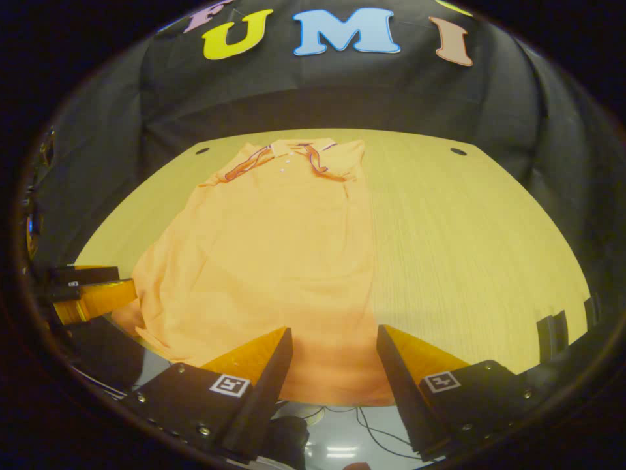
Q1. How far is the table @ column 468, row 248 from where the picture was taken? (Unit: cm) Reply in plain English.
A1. About 21.9 cm from the camera.

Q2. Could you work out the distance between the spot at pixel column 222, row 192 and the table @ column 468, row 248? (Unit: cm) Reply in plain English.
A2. Best guess: 40.0 cm.

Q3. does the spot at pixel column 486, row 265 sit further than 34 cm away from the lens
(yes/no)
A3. no

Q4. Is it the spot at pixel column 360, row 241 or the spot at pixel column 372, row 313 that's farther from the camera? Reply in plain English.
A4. The spot at pixel column 360, row 241 is more distant.

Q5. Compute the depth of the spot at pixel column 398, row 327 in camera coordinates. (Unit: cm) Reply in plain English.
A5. It's 16.2 cm away.

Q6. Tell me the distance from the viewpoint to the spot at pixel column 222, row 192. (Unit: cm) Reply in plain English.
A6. The camera is 34.3 cm from the spot at pixel column 222, row 192.

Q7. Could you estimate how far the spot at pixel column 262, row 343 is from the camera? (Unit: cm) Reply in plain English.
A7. Depth: 11.7 cm.

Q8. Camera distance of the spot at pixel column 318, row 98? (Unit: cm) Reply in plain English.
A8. It's roughly 56.0 cm from the lens.

